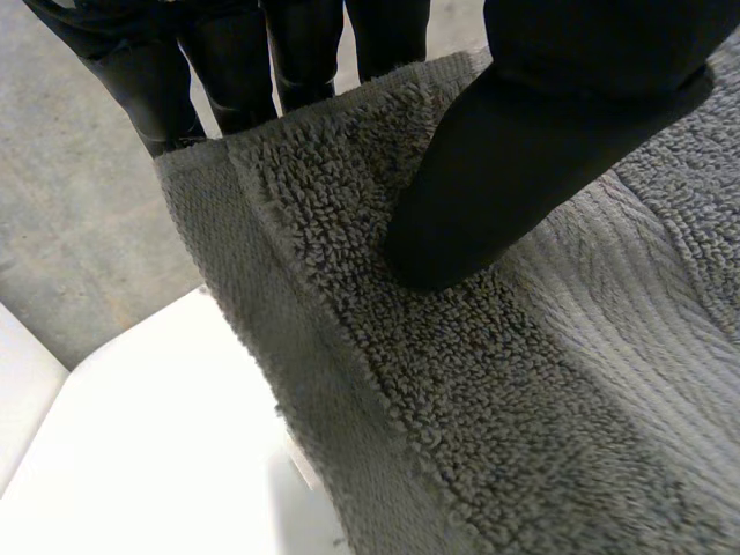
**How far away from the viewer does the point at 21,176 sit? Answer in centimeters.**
Approximately 49.6 centimeters

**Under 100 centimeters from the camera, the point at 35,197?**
Yes

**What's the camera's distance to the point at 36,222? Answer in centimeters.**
Approximately 51.3 centimeters

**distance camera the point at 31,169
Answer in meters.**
Approximately 0.498 meters

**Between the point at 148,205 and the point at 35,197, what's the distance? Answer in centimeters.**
Approximately 11.6 centimeters

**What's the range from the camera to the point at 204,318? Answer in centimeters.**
Approximately 50.6 centimeters

